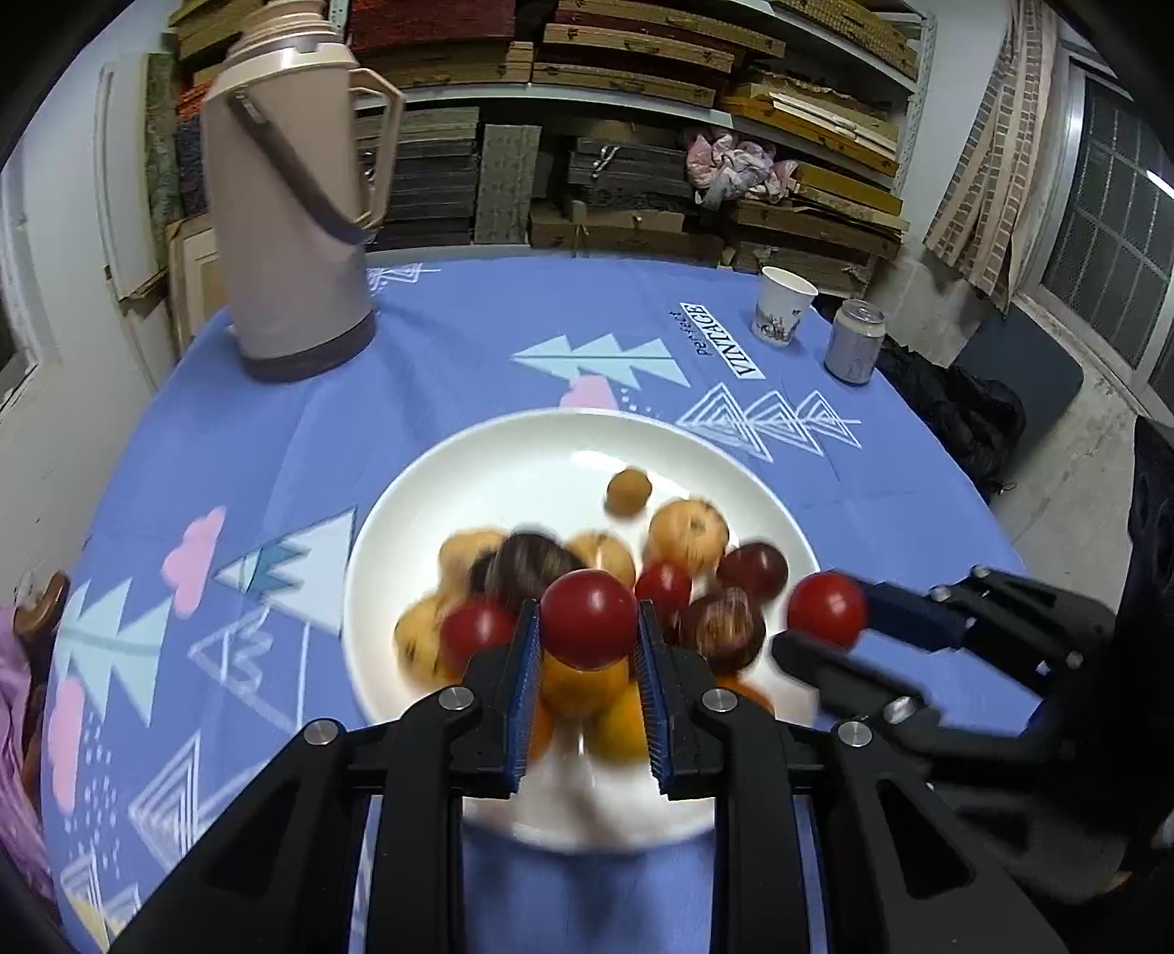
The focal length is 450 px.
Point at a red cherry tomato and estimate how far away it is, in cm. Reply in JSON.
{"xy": [589, 618], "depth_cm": 10.5}
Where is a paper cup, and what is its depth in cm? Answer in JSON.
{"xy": [784, 305], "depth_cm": 45.6}
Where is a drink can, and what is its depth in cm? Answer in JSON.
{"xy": [852, 342], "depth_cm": 43.0}
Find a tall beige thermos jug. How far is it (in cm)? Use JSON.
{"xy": [290, 191], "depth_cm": 23.3}
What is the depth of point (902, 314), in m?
1.32
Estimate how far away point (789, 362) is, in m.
0.47
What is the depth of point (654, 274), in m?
0.59
